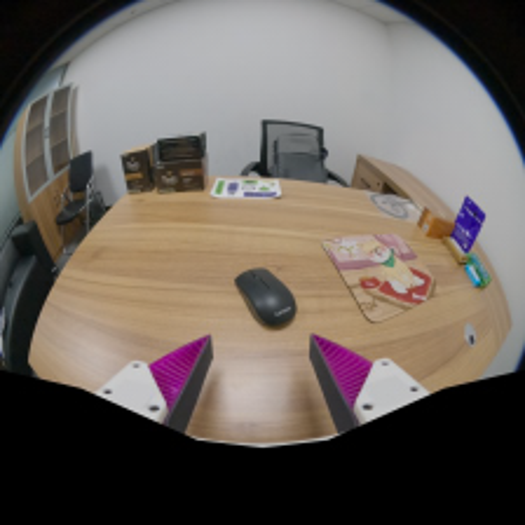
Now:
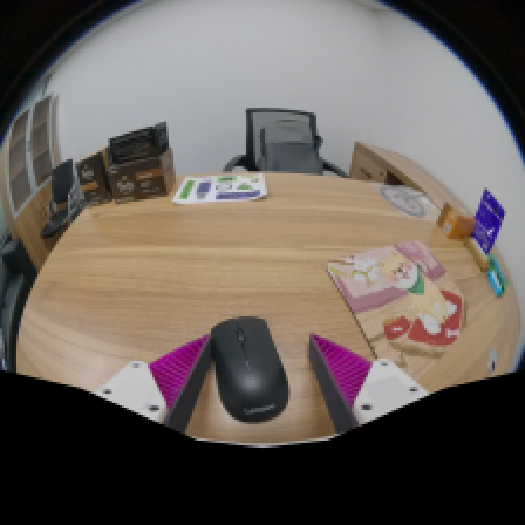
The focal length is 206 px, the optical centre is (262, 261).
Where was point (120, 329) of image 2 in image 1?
[179, 272]
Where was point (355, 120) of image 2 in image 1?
[359, 134]
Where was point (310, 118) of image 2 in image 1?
[318, 132]
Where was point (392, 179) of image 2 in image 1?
[387, 189]
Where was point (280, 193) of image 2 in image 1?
[291, 195]
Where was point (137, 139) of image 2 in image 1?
[183, 143]
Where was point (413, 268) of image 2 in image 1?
[386, 250]
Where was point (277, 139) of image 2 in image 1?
[288, 149]
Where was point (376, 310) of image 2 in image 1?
[354, 270]
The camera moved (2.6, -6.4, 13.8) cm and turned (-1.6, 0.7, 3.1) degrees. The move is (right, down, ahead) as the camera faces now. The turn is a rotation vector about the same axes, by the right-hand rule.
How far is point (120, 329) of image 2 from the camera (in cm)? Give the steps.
Same point in image 1: (179, 272)
Lens distortion: too large to triangulate
Estimated depth ≈ 19.2 cm
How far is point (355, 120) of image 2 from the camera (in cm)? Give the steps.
Same point in image 1: (359, 134)
Lens distortion: too large to triangulate
Estimated depth ≈ 121.1 cm
